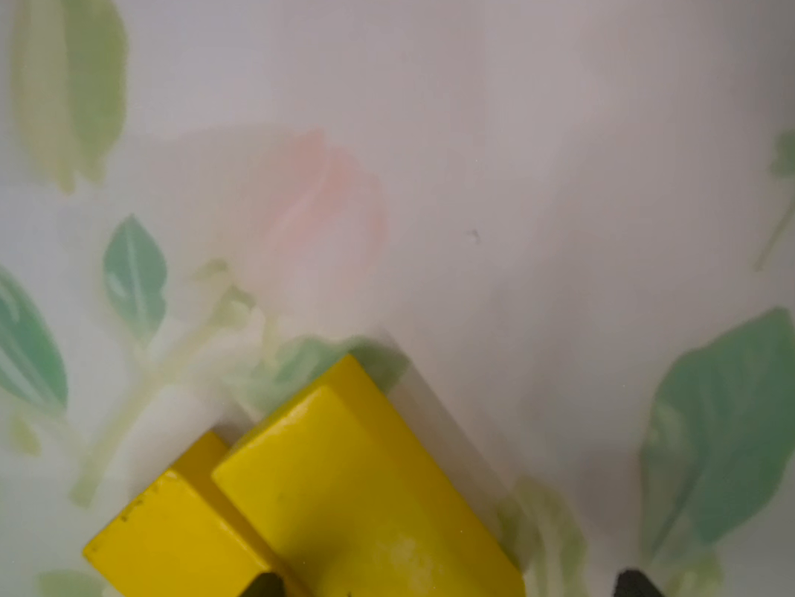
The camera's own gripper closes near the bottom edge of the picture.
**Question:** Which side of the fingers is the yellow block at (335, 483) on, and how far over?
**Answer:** left 2.2 cm

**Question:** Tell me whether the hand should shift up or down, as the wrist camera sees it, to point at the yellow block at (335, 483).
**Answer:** up

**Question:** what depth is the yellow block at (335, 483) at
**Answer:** 9.1 cm

